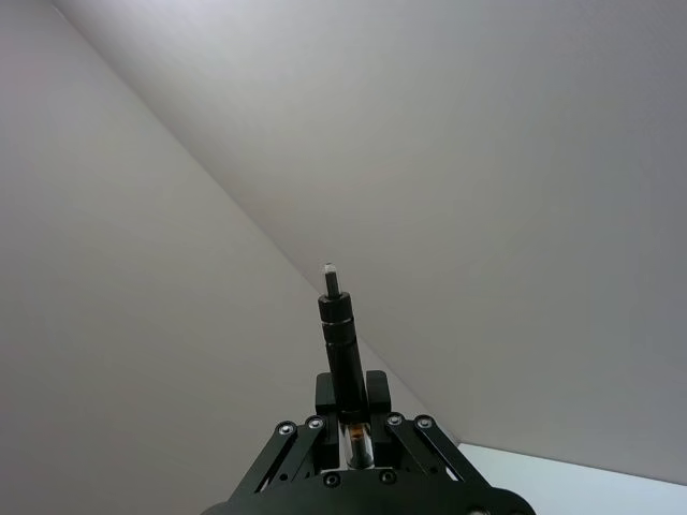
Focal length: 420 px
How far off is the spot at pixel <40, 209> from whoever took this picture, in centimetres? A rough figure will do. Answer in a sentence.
The distance from the camera to the spot at pixel <40, 209> is 63 cm.
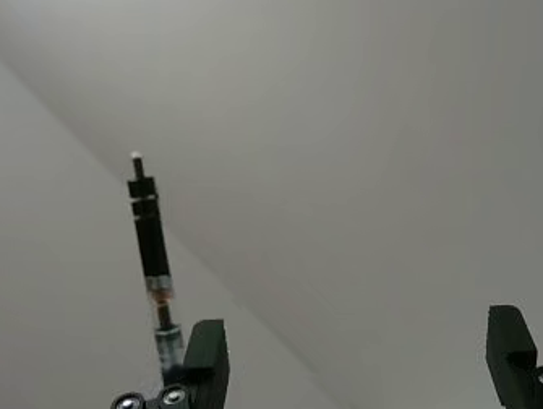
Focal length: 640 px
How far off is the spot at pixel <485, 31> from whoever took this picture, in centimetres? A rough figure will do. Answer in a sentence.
The distance from the camera to the spot at pixel <485, 31> is 39 cm.
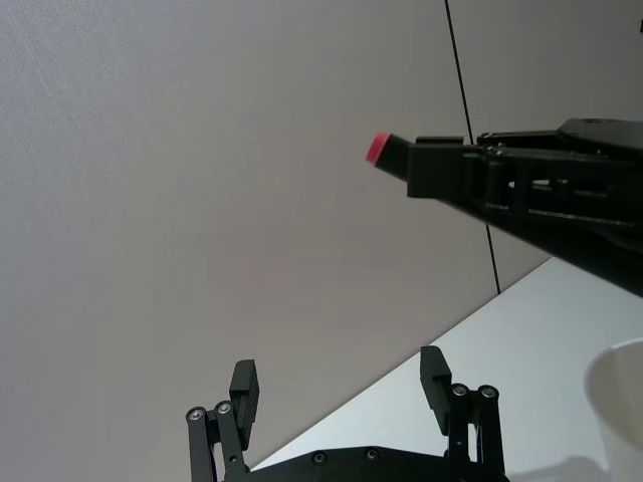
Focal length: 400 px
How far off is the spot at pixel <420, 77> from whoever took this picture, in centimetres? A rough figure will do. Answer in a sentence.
The distance from the camera to the spot at pixel <420, 77> is 40 cm.
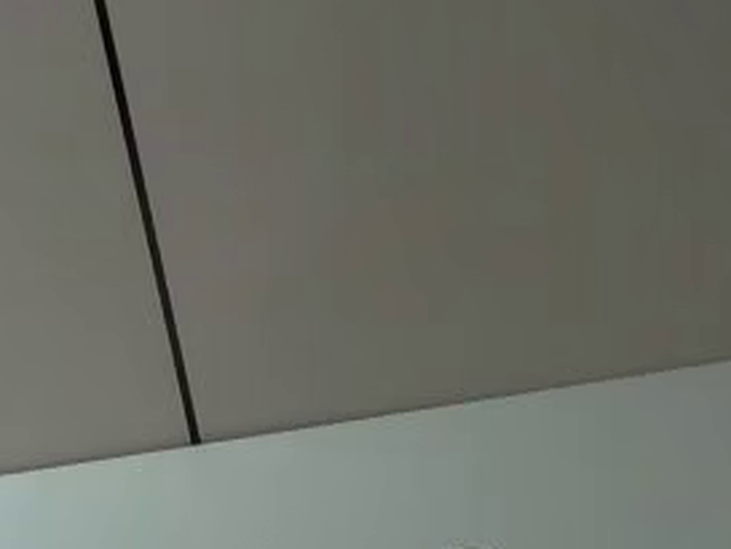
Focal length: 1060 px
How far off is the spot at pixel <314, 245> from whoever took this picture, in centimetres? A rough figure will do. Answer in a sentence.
The distance from the camera to the spot at pixel <314, 245> is 47 cm.
